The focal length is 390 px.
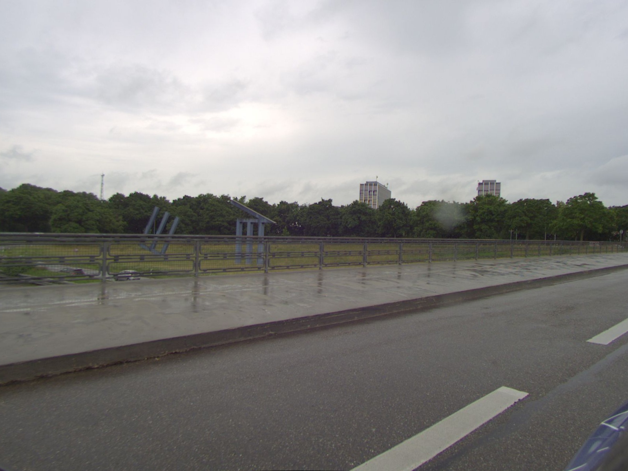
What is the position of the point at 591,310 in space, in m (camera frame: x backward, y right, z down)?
(-8.48, 5.88, 1.53)

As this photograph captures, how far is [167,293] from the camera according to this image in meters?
7.56

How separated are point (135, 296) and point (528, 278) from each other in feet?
38.1

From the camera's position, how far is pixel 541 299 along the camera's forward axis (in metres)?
9.92

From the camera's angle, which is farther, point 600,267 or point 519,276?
point 600,267

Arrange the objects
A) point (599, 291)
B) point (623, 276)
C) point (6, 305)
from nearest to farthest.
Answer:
point (6, 305)
point (599, 291)
point (623, 276)

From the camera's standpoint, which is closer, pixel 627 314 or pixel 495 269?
pixel 627 314

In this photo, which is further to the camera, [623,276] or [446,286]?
[623,276]

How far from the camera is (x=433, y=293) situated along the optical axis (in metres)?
9.19

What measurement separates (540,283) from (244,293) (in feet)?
34.4

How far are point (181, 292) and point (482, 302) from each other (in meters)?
6.79

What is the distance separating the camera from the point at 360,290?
9112 millimetres

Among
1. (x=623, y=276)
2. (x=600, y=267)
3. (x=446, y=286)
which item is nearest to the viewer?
(x=446, y=286)

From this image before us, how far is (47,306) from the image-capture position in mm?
5999

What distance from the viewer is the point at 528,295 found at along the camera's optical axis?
1061 cm

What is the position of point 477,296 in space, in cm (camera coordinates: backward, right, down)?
(-1020, 419, 151)

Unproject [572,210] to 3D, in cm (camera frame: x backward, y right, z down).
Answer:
(-7432, 4804, -445)

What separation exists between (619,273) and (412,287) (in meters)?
14.0

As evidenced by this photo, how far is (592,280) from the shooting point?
14779 millimetres

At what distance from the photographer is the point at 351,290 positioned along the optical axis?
9.11 metres

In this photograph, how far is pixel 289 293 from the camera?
8.36 m

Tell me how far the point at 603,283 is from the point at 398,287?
29.7ft

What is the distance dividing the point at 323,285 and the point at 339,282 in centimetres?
65
